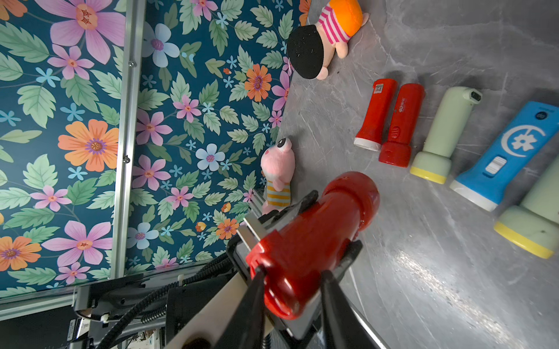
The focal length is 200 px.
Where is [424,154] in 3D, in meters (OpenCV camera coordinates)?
(0.189, -0.020, 0.273)

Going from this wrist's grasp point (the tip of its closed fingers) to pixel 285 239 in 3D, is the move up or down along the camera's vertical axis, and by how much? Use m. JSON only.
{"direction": "up", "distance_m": 0.018}

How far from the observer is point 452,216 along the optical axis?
27.8 centimetres

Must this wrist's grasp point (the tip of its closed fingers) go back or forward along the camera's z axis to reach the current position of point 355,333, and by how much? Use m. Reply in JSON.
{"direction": "back", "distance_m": 0.035}

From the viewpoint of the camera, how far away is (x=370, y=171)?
0.378 metres

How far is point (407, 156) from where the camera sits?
11.83 inches

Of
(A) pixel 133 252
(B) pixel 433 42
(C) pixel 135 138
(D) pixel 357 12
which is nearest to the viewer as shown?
(B) pixel 433 42

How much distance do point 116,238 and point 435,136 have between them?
718 millimetres

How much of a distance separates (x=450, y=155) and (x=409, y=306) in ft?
0.750

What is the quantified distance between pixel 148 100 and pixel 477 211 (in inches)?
26.17

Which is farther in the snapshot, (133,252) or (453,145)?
(133,252)

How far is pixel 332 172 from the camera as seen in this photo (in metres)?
0.452

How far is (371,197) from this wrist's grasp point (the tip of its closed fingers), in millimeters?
89

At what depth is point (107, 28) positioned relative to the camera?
39.6 cm

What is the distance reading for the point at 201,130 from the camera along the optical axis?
56.8cm

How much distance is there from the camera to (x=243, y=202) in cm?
74.0

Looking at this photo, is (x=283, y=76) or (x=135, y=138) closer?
(x=135, y=138)

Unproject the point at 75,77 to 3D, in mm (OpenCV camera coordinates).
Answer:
(-430, -173, 394)

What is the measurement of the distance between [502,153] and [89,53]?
69.4 cm

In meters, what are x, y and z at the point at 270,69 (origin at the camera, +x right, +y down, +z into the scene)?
(-0.058, -0.294, 0.614)

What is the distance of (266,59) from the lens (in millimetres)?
598

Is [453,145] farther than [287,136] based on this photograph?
No

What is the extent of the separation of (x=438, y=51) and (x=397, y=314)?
0.398 meters

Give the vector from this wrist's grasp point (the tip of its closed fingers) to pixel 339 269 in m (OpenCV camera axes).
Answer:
(0.029, 0.004, 0.020)

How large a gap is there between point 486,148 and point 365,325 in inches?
13.30

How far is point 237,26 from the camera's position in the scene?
0.526m

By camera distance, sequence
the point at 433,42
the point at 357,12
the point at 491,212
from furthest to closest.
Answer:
the point at 357,12, the point at 433,42, the point at 491,212
